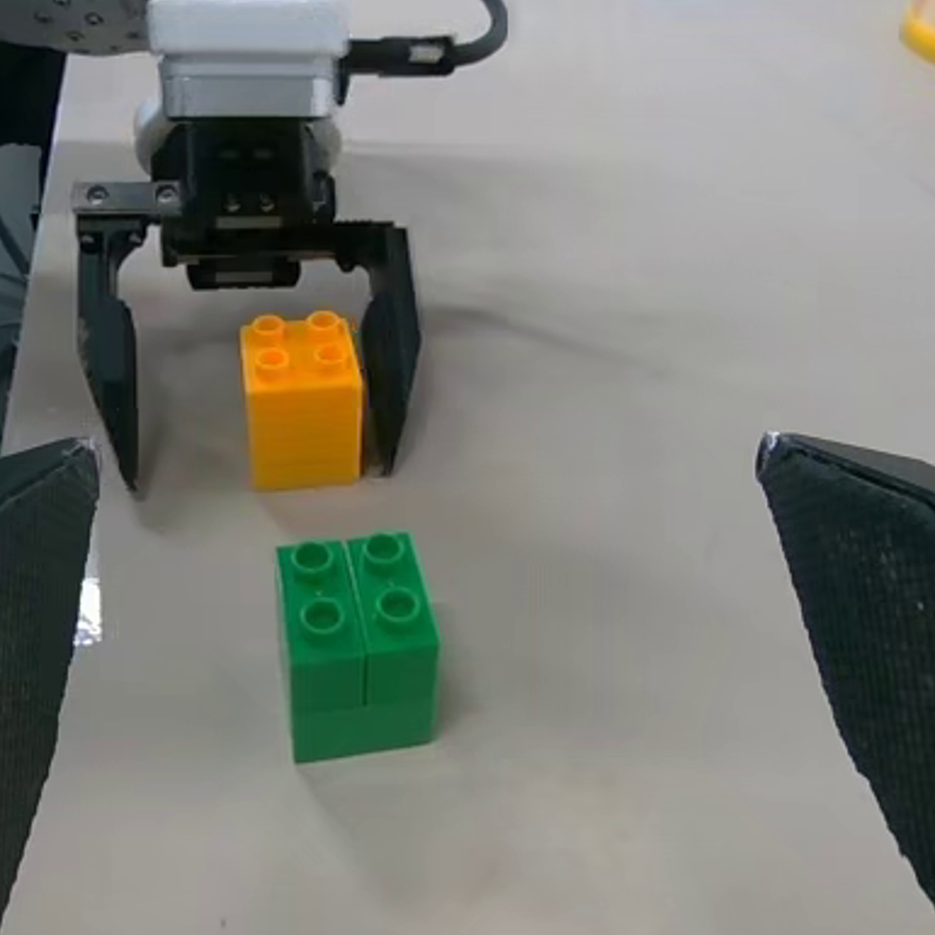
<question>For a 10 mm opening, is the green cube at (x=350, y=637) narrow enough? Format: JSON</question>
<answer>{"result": false}</answer>
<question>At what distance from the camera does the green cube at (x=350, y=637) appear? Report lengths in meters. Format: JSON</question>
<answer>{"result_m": 0.187}</answer>
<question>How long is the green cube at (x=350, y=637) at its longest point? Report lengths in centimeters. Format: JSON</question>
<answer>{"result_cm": 4.6}</answer>
